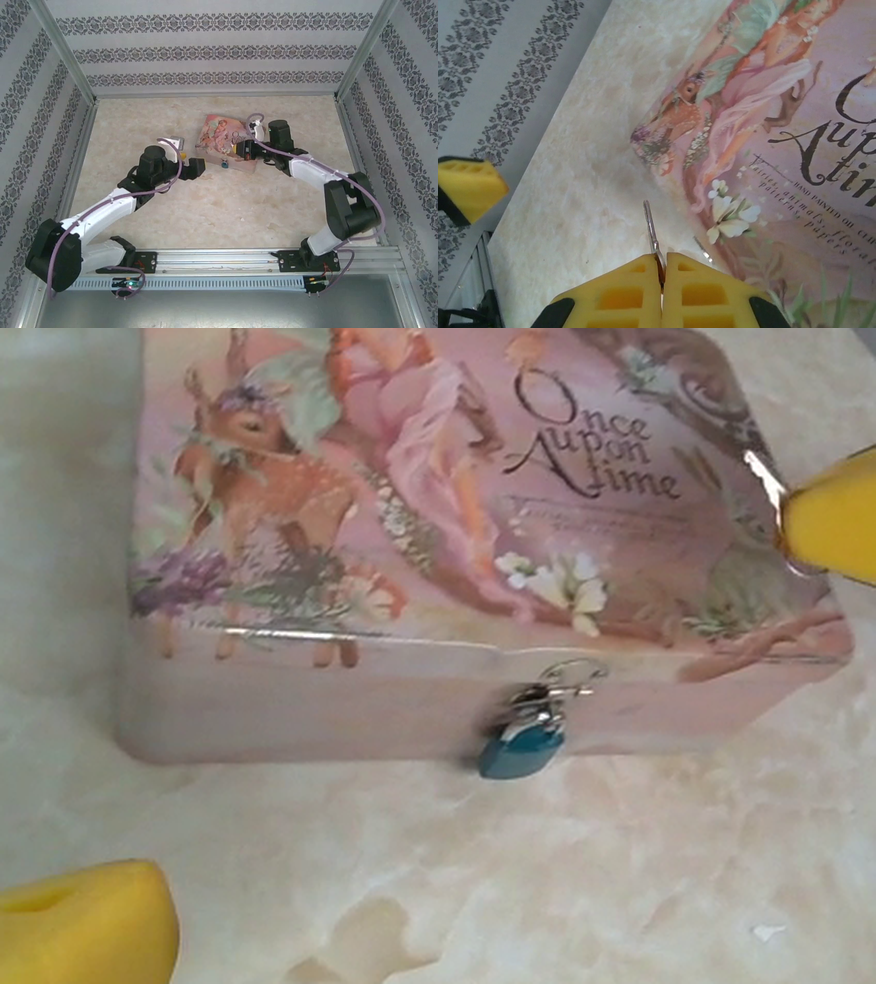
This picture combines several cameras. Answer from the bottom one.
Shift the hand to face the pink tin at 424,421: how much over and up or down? left 0.043 m, up 0.013 m
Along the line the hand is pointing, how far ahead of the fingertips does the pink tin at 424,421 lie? 0.193 m
